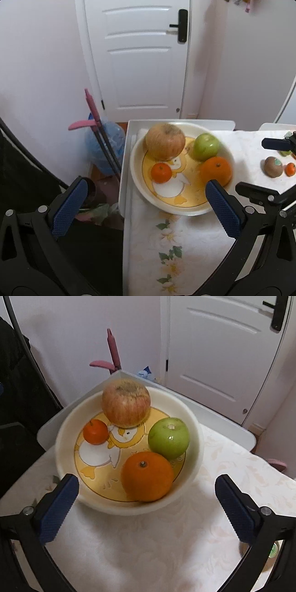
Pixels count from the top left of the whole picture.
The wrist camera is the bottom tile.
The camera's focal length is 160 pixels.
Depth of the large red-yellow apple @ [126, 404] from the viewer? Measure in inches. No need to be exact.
8 inches

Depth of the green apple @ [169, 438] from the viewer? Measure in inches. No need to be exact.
7 inches

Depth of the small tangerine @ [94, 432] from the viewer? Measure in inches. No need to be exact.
8 inches

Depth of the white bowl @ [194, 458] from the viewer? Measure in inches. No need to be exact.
7 inches

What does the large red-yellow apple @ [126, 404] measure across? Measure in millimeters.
68 millimeters

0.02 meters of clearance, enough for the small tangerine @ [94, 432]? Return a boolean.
false

